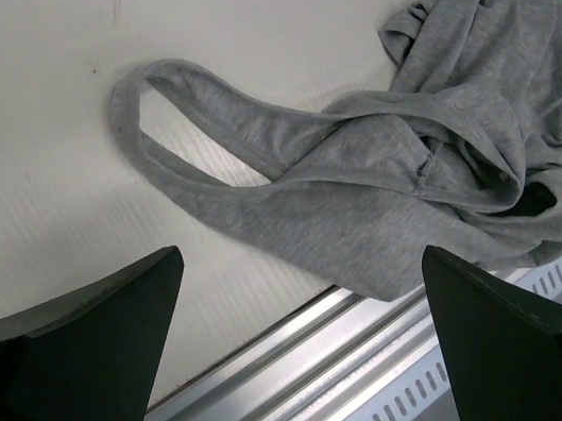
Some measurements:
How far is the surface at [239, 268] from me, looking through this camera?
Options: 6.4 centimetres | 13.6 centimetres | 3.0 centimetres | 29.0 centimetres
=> 29.0 centimetres
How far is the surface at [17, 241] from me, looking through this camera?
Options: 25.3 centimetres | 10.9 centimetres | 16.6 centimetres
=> 25.3 centimetres
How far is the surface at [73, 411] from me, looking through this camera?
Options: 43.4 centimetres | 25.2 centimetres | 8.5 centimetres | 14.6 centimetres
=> 8.5 centimetres
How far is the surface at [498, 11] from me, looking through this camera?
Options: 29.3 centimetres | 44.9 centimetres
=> 29.3 centimetres
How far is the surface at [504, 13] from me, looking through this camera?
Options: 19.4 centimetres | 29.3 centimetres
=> 29.3 centimetres
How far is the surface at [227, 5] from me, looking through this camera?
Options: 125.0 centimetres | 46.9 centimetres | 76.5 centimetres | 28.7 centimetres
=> 28.7 centimetres
